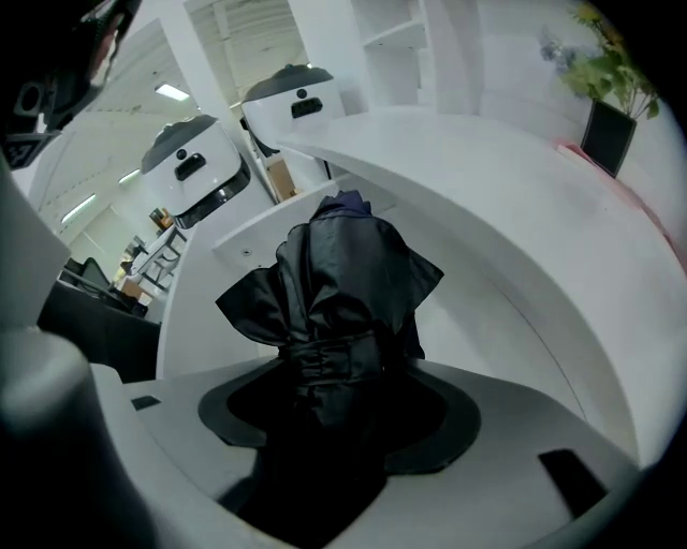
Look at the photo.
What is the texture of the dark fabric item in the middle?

It has a slightly shiny surface with folds and creases.

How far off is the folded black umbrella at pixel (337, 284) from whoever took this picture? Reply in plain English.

From where the picture was taken, the folded black umbrella at pixel (337, 284) is about 92 mm away.

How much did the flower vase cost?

The photo can't tell what the vase cost.

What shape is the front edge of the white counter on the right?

A long curve

